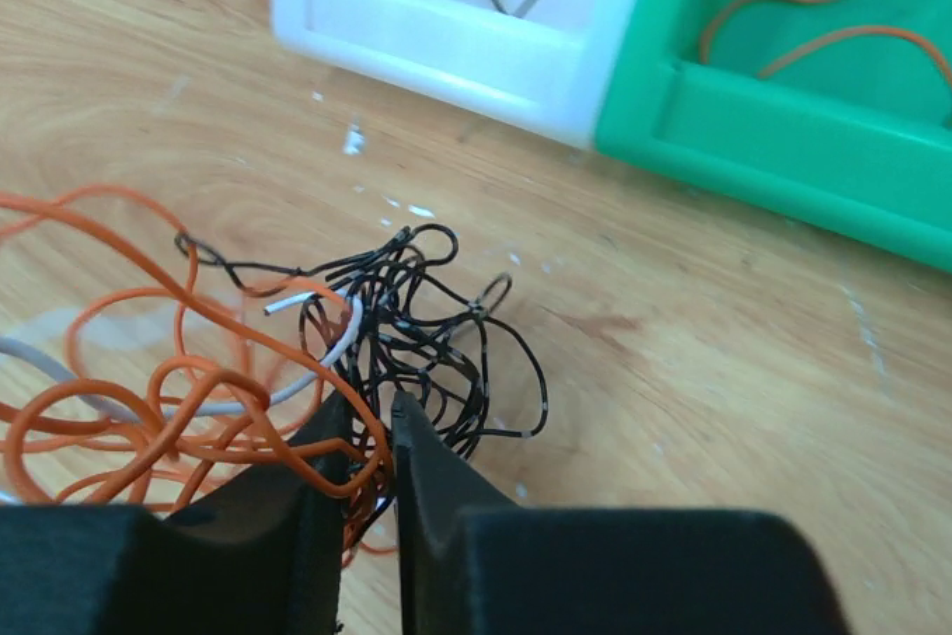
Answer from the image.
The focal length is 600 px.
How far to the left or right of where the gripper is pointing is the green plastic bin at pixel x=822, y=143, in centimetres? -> right: 10.8 cm
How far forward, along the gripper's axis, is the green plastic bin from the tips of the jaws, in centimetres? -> 4.6 cm
